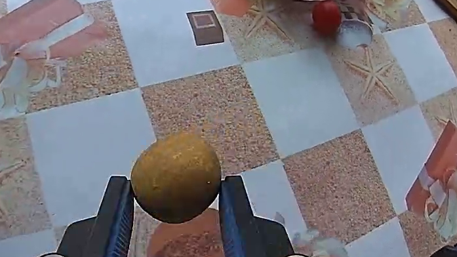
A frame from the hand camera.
Which of the tan round fruit at column 178, row 176 or the red cherry tomato at column 327, row 16 would a wiper moving downward from the image's top border reach sooner? Answer: The red cherry tomato.
In a mirror-image copy of this picture, where would the red cherry tomato at column 327, row 16 be relative to the tan round fruit at column 178, row 176: left or right? Answer: Left.
Camera's view: is leftward or rightward the way to push the tan round fruit at column 178, row 176 so it ends up touching the red cherry tomato at column 327, row 16? Answer: Rightward.
Scrolling through this picture from its lower end, which of the tan round fruit at column 178, row 176 or the red cherry tomato at column 327, row 16 do you come across first? Answer: The tan round fruit.
If a photographer sorted just the red cherry tomato at column 327, row 16 and the tan round fruit at column 178, row 176 into near and far layers, would the tan round fruit at column 178, row 176 go in the foreground or the background? Answer: The foreground.
